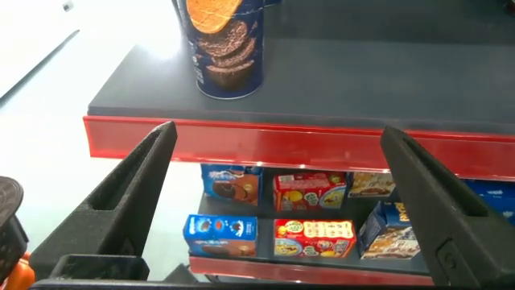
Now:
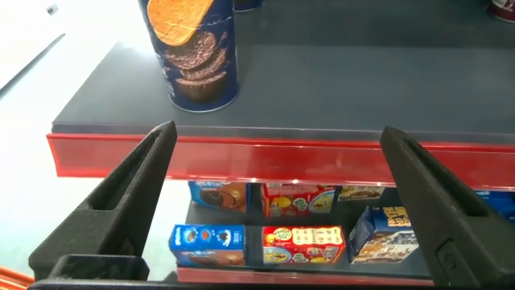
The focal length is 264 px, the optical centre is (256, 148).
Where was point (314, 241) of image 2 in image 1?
[325, 234]
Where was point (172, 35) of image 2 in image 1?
[208, 23]
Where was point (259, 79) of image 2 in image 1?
[282, 70]
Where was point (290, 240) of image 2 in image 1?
[302, 232]
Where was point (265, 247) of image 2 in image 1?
[276, 239]
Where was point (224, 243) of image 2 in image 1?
[236, 233]
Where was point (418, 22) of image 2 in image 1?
[435, 19]
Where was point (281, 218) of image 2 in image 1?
[292, 212]
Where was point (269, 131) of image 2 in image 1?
[293, 118]
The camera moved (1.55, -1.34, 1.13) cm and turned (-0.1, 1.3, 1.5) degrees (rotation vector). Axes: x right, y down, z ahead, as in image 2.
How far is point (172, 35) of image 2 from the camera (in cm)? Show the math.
Match in image 1: (208, 23)
Lens distortion: small
With the camera's turn undone = (208, 23) rotated by (0.1, -1.3, -1.5) degrees = (198, 23)
Parallax in x = 198 - 172 = 26 px
Pixels from centre = 198 - 256 = -58 px
Depth = (focal length * move right - pixels from centre * move ahead) / parallax = (264 * 1.55 - (-58) * 1.13) / 26 = (409.2 - (-65.54)) / 26 = 474.74 / 26 = 18.3 cm
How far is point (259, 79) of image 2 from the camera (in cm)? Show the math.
Match in image 1: (282, 70)
Lens distortion: small
With the camera's turn undone = (282, 70) rotated by (0.1, -1.3, -1.5) degrees = (274, 69)
Parallax in x = 274 - 259 = 15 px
Pixels from centre = 274 - 256 = 18 px
Depth = (focal length * move right - pixels from centre * move ahead) / parallax = (264 * 1.55 - 18 * 1.13) / 15 = (409.2 - 20.34) / 15 = 388.86 / 15 = 25.9 cm
